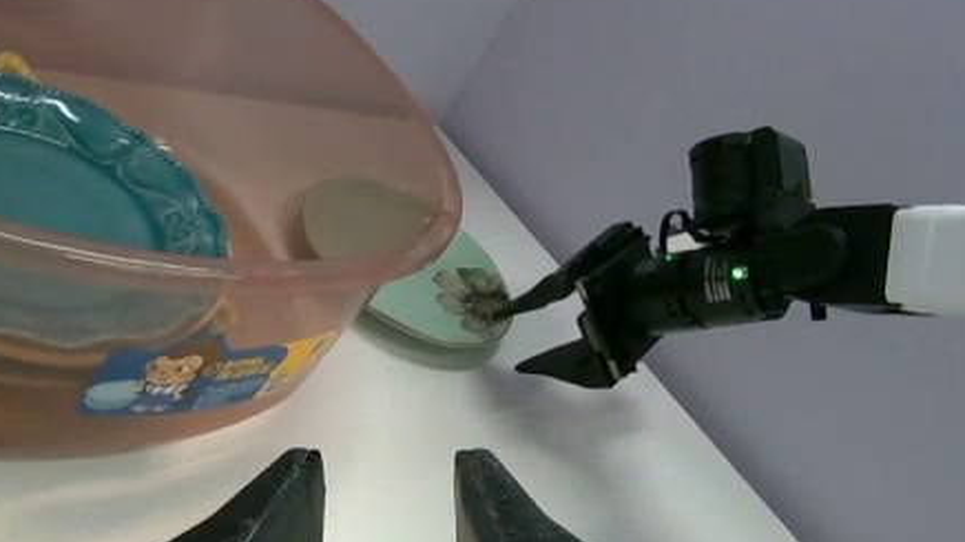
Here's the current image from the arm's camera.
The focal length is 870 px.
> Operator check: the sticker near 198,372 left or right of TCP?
left
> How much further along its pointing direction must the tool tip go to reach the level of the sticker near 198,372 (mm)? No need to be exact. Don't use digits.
one hundred seventy-nine millimetres
